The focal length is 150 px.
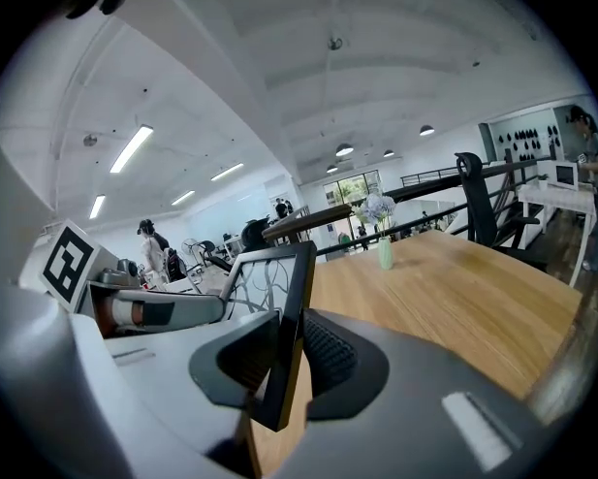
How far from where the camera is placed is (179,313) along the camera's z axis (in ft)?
0.324

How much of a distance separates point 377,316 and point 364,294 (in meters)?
0.110

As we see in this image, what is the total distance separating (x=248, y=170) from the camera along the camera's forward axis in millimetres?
5343

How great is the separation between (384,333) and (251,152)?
6.031 m

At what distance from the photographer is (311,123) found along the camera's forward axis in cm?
391.2

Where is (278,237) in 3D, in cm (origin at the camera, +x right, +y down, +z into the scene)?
(-12.7, -1.5, 90.3)

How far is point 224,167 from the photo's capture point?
16.073 ft

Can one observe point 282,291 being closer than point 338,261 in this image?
Yes

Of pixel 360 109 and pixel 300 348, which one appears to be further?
pixel 360 109

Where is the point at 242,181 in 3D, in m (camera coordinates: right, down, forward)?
(-2.257, -2.335, 5.422)

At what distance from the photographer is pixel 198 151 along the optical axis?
136.47 inches

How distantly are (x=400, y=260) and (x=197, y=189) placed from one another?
7.109 meters

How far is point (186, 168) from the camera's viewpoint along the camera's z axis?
12.856ft

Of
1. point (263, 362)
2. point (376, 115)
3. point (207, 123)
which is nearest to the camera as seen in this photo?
point (263, 362)

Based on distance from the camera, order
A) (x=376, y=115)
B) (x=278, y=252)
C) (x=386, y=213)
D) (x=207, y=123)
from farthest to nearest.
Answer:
1. (x=376, y=115)
2. (x=207, y=123)
3. (x=386, y=213)
4. (x=278, y=252)

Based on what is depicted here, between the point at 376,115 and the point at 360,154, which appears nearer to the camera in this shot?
the point at 376,115

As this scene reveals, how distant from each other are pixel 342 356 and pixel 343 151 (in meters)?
4.655

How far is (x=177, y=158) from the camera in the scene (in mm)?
3211

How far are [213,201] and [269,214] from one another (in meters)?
2.525

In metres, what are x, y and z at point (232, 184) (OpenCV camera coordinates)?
(-2.754, -2.274, 5.487)

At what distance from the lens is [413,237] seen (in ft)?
2.325

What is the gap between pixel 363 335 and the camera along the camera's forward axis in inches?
2.53

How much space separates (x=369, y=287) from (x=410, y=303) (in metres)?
0.155
